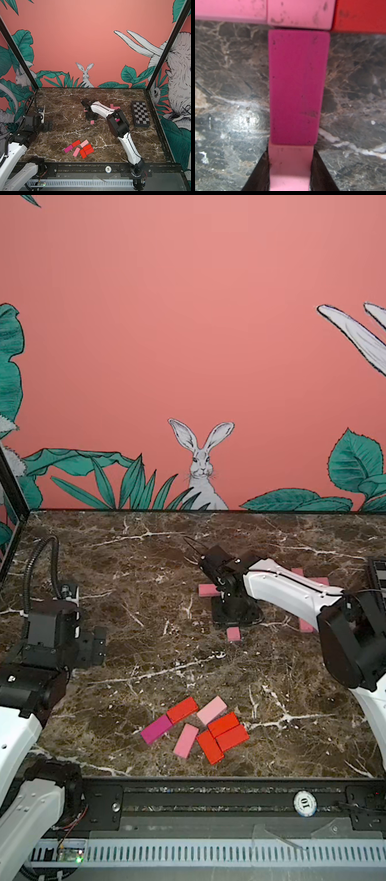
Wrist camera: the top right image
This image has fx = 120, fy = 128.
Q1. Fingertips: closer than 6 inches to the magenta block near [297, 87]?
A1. yes

